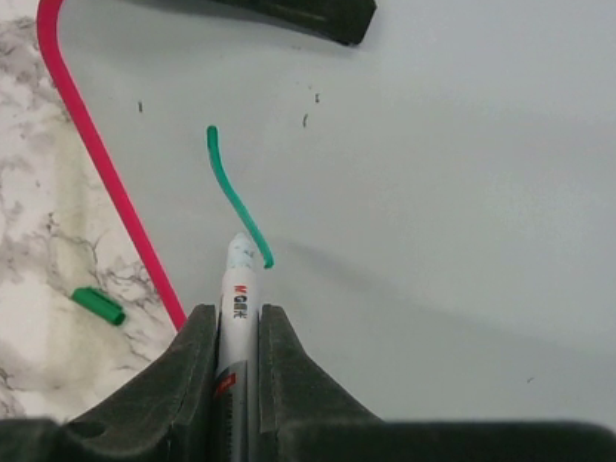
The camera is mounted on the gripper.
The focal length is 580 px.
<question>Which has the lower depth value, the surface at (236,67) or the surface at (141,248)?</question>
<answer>the surface at (236,67)</answer>
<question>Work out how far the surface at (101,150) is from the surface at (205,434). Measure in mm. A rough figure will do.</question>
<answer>~123 millimeters</answer>
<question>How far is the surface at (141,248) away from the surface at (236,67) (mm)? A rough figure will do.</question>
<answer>~76 millimeters</answer>
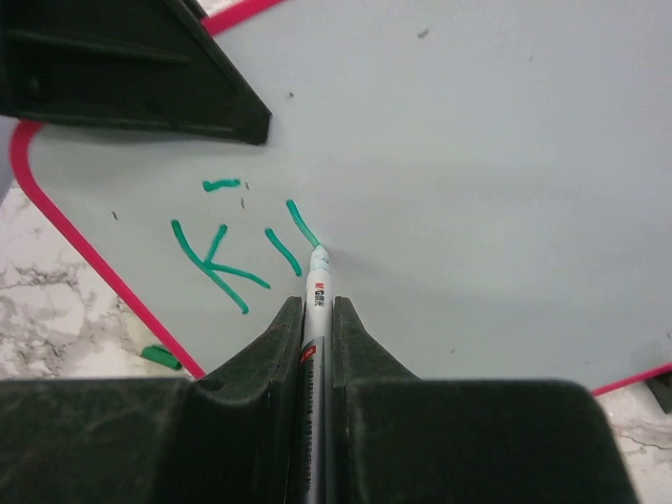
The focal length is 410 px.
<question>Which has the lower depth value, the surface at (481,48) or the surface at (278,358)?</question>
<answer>the surface at (278,358)</answer>
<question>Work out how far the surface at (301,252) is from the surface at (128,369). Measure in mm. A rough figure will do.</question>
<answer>~289 millimeters</answer>
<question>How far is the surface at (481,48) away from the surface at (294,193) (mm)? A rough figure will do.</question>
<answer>~92 millimeters</answer>
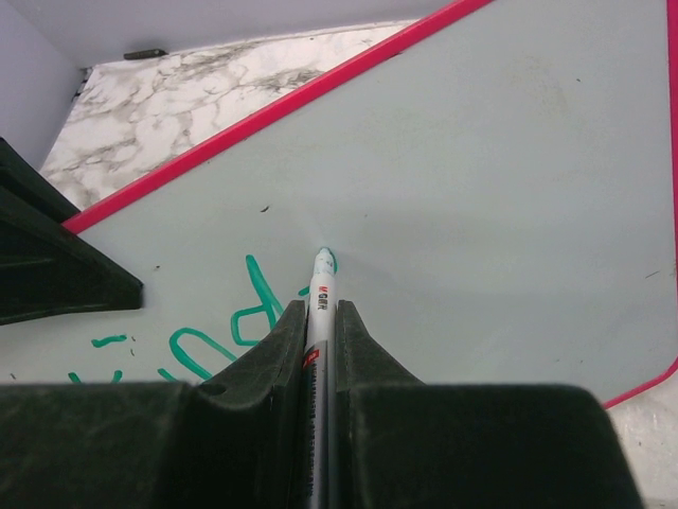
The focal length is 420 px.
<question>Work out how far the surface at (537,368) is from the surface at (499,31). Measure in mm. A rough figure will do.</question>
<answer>~210 millimeters</answer>
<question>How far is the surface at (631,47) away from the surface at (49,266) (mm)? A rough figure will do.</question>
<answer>~237 millimeters</answer>
